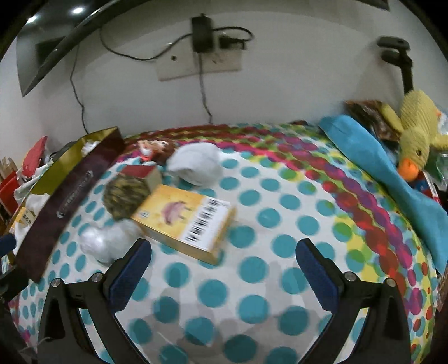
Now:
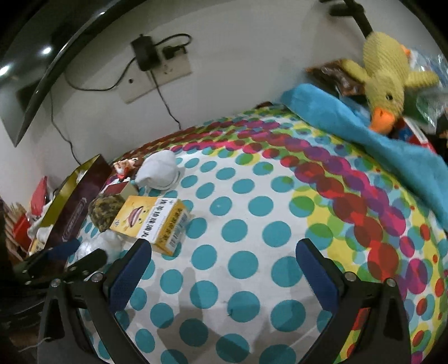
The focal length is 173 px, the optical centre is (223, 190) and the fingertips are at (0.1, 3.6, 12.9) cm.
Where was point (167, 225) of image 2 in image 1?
[220, 231]
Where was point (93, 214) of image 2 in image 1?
[109, 196]
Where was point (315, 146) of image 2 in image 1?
[350, 177]
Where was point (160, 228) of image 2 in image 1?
[213, 234]
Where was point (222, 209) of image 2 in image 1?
[270, 222]
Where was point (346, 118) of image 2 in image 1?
[384, 162]
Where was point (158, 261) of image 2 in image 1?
[194, 269]
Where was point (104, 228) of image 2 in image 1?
[121, 216]
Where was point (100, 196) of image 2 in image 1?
[121, 176]
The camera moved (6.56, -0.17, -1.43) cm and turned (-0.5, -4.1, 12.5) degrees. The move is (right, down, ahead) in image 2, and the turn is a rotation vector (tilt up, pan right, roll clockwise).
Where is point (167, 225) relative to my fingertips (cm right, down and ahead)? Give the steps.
Match in image 1: (220, 231)
Lens distortion: small
With the camera's turn undone = (220, 231) rotated by (0.5, 4.1, -12.5) degrees = (241, 228)
Parallax in x = 241 - 167 = 74 px
Pixels from centre = 241 - 223 = 18 px
Depth = (focal length * move right - pixels from centre * move ahead) / parallax = (173 * 6.56 - 18 * (-1.43)) / 74 = (1134.88 - (-25.74)) / 74 = 1160.62 / 74 = 15.7 cm
Right of the camera ≈ -5.4 cm
Down from the camera ≈ 3.4 cm
From the fingertips = (right, down, depth) - fingertips = (-5.4, 3.4, 15.7) - (0.1, 3.6, 12.9) = (-5.5, -0.2, 2.8) cm
Between the fingers? no
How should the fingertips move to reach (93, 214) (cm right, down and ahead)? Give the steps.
Match in image 1: (109, 196)
Lens distortion: too large to triangulate
Estimated depth ≈ 17.9 cm
Right of the camera ≈ -17.2 cm
Down from the camera ≈ 3.3 cm
From the fingertips = (right, down, depth) - fingertips = (-17.2, 3.3, 17.9) - (0.1, 3.6, 12.9) = (-17.3, -0.3, 5.0) cm
Between the fingers? no
